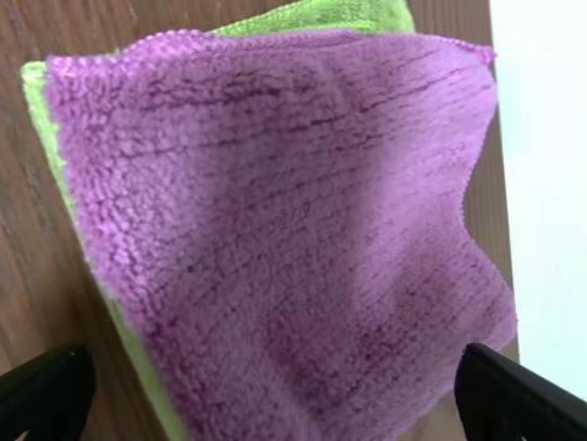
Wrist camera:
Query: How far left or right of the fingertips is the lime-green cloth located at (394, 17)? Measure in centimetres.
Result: right by 5.1 cm
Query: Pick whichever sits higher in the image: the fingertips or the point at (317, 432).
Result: the fingertips
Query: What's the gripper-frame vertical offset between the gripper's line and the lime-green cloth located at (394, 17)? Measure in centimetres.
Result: up by 7.6 cm
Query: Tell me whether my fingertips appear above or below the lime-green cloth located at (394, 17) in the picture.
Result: below
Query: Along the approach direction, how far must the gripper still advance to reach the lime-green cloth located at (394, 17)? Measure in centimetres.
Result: 11.0 cm
